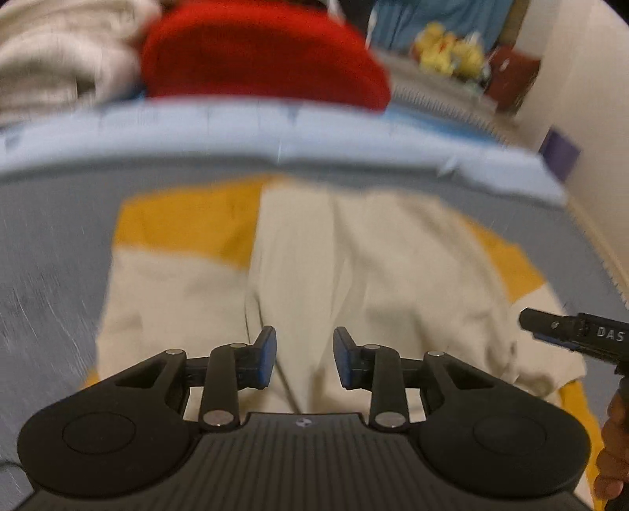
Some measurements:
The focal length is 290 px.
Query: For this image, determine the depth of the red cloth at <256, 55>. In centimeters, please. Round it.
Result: approx. 46 cm
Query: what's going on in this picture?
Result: a black gripper is held over a cream and yellow garment laid out on a grey surface, with folded fabrics behind it and part of a hand at the right edge.
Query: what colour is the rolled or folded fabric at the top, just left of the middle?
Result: bright red
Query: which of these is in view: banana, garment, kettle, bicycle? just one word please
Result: garment
